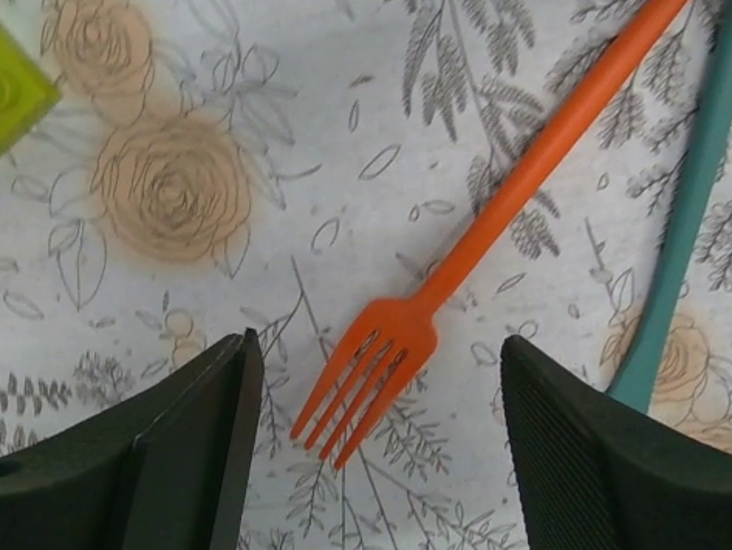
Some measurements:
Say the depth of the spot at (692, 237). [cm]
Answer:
16.9 cm
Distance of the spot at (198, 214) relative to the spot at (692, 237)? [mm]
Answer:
131 mm
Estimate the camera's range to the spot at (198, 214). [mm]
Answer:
183 mm
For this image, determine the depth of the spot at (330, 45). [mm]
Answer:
169 mm
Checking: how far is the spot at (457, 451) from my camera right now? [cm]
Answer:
19.5 cm
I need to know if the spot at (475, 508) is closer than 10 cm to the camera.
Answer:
No
